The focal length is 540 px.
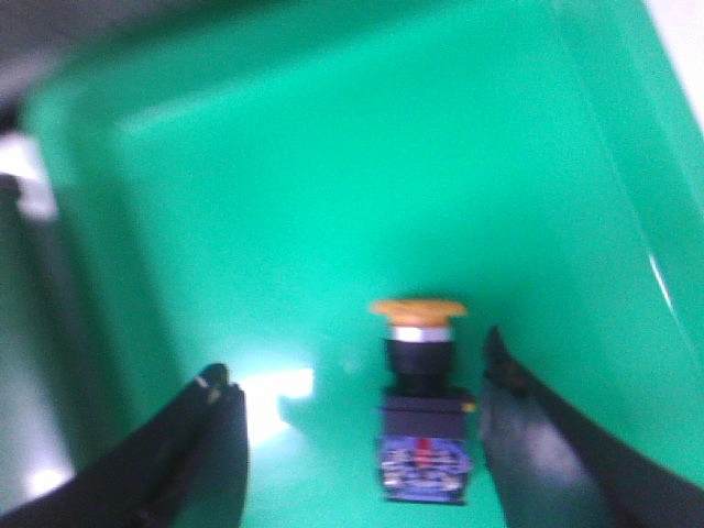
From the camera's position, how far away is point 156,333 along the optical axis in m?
0.232

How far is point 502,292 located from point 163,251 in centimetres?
15.4

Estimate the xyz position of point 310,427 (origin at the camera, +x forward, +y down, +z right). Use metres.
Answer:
(0.238, 0.077, -0.017)

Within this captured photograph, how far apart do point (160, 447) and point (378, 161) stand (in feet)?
0.634

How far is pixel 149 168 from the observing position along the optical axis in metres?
0.257

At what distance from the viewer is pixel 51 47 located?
8.45 inches

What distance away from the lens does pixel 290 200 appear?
0.829ft

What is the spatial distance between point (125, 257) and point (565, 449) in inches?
7.94

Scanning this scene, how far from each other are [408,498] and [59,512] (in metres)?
0.158

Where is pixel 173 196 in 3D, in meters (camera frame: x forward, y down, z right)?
(0.258, -0.026, -0.083)

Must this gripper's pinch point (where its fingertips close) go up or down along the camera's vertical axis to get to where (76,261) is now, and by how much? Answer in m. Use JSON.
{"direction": "up", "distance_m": 0.028}

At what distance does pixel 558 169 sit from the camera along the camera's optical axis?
0.249 m

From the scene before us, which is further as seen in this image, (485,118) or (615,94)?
(485,118)

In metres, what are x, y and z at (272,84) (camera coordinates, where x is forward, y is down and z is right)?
(0.260, -0.080, -0.037)

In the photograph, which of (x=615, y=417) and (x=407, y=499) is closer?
(x=407, y=499)

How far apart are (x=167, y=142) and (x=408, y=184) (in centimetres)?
11.6

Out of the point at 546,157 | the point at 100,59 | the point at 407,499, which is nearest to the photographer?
the point at 407,499

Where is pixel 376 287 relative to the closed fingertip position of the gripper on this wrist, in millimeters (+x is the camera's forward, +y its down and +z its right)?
(128, -15, 10)

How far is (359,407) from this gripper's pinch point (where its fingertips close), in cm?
12.7

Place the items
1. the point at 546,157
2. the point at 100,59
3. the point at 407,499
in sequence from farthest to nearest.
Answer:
the point at 546,157, the point at 100,59, the point at 407,499

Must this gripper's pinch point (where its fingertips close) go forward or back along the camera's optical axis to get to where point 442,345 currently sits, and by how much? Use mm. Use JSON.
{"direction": "forward", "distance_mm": 101}

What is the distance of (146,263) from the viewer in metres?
0.241

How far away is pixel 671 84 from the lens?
0.208 meters

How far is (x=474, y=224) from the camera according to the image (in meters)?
0.246

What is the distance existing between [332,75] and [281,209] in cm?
7.0

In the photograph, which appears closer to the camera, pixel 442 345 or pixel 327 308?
pixel 442 345

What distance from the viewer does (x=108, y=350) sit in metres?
0.207
